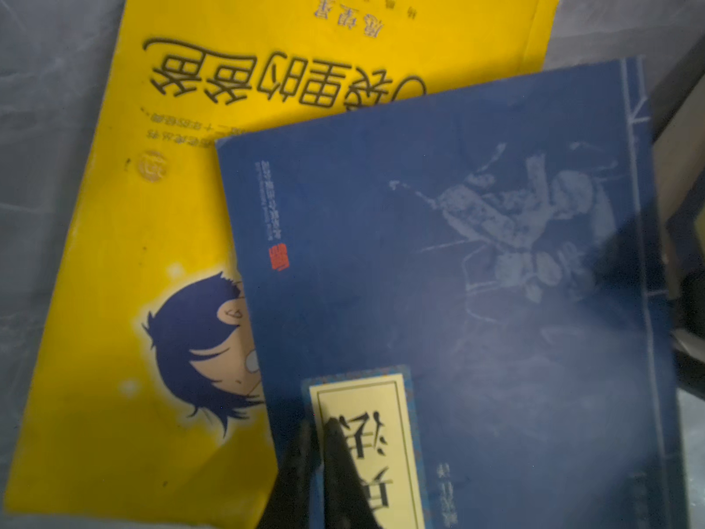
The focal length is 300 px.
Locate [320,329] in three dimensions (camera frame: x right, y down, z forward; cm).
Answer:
(-1.1, 1.9, 9.4)

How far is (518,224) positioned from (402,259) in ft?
0.123

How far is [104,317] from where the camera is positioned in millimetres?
82

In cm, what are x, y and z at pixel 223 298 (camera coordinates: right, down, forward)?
(-4.3, 1.1, 9.5)

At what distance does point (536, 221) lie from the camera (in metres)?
0.099

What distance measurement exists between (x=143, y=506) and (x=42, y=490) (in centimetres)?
2.9

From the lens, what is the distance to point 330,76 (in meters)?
0.103

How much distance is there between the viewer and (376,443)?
0.097 metres

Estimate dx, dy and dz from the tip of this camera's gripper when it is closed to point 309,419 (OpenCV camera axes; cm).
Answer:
(-0.3, -0.5, 0.2)

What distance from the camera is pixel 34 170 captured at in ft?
0.315

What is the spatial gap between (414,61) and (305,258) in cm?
7.9

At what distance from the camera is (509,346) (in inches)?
3.96

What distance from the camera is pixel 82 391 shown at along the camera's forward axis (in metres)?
0.080

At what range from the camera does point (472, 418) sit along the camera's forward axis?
100 mm

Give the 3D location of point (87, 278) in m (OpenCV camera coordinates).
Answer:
(-0.080, 0.004, 0.080)

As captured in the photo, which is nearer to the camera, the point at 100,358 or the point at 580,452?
the point at 100,358

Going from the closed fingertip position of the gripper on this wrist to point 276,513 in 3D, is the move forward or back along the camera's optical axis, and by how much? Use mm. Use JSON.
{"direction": "back", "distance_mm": 35}

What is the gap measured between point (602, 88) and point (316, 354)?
0.383ft

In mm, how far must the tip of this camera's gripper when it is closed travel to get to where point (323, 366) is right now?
21

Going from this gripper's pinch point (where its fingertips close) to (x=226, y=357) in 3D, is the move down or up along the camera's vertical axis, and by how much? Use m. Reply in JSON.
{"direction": "up", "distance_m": 0.023}

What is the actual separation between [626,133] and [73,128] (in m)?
0.186

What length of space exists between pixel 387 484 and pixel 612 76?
138 mm

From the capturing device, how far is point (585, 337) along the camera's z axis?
102mm
